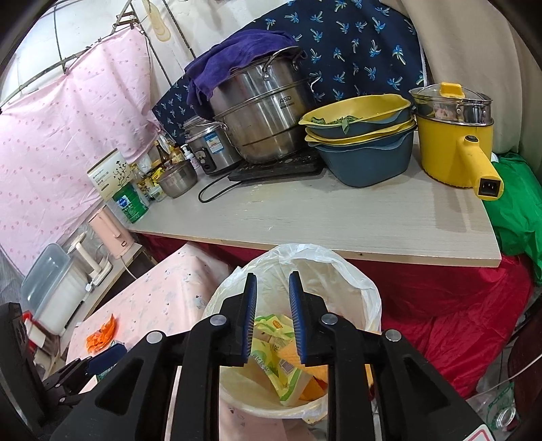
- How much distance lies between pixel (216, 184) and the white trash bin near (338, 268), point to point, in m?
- 0.592 meters.
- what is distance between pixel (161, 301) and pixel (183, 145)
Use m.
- 1.006 meters.
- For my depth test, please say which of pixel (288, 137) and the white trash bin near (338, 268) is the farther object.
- Pixel (288, 137).
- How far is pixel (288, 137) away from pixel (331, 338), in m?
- 0.493 meters.
